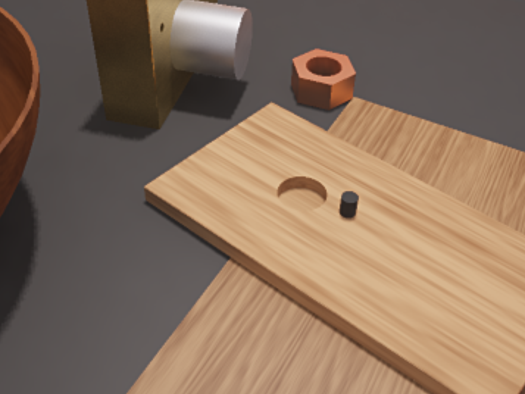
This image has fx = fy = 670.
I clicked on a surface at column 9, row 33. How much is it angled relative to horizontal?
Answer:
80°.
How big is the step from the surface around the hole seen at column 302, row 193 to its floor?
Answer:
0.009 m.
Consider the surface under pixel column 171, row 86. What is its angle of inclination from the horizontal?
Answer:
90°.
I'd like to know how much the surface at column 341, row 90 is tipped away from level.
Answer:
89°.
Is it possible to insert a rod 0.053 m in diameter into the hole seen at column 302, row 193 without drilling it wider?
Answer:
No.
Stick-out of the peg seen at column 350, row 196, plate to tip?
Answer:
0.011 m.
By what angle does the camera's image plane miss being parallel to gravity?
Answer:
43°.
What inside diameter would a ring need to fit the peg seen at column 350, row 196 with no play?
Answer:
0.009 m.
